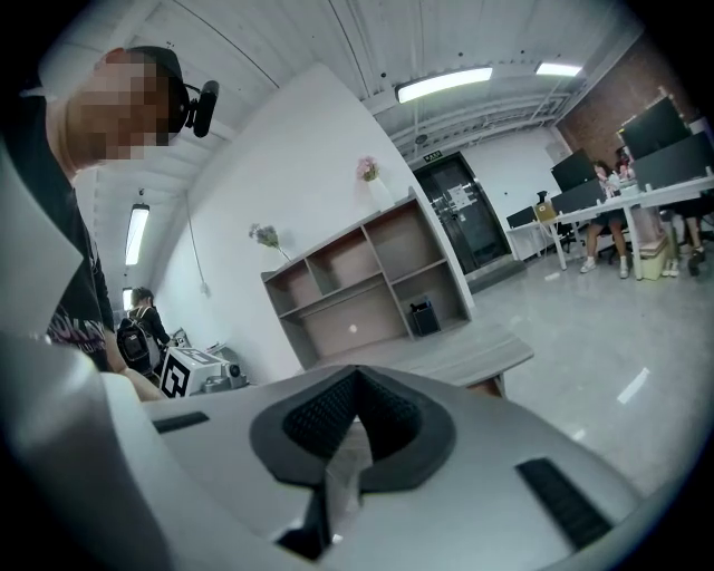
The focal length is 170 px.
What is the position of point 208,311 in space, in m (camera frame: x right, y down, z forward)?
(-1.483, 0.273, 1.352)

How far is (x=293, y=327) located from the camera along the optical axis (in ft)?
2.987

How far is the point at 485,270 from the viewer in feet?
8.699

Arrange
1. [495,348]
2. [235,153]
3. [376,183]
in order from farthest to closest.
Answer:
[235,153]
[376,183]
[495,348]

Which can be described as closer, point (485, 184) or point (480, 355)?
point (480, 355)

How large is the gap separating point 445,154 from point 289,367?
4.032 metres

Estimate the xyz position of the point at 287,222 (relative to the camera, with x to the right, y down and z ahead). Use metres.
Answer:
(-0.414, -0.368, 0.929)

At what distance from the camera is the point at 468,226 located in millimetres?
2760

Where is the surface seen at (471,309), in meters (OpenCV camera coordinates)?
(0.515, 0.113, 0.673)

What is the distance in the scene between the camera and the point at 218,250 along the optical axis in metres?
1.179

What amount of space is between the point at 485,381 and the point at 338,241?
732 mm

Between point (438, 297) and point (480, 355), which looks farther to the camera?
point (438, 297)

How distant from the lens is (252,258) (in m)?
1.051

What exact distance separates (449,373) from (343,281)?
24.47 inches

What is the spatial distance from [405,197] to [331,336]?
0.809 m

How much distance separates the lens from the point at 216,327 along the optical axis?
52.30 inches

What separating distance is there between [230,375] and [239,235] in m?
1.234

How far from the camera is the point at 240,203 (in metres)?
1.038

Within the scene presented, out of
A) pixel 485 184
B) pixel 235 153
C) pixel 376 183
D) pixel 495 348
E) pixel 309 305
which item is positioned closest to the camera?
pixel 495 348

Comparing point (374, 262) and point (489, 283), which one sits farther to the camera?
point (489, 283)

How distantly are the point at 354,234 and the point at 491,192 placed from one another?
341.4 cm

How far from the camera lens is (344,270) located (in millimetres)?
851

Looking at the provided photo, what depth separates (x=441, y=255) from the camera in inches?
25.48
